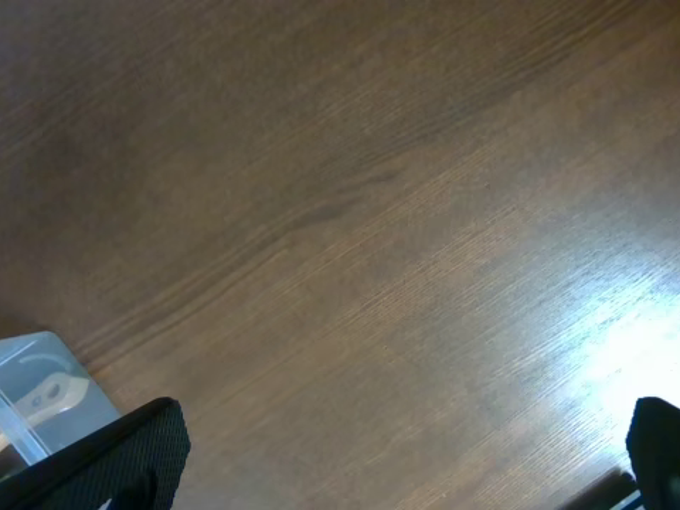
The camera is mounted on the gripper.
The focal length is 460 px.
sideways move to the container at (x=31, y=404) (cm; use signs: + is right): -23.1
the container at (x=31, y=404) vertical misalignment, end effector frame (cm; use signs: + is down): 13.2
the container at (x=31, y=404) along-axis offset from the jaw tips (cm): 14.6
